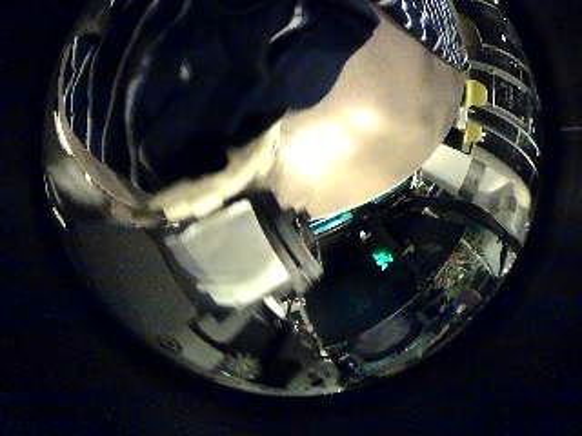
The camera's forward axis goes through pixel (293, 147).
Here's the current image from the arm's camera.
Depth order question: does pixel (375,75) come after pixel (373,231) going away from the camera? (Y/N)
N.
Could you estimate how far pixel (395,99) is from the camera?
About 8.1 centimeters.
Can you tell how far pixel (324,191) is from the camera?
About 8.8 centimeters.
How far back from the lens is pixel (308,198)?
About 8.6 centimeters.
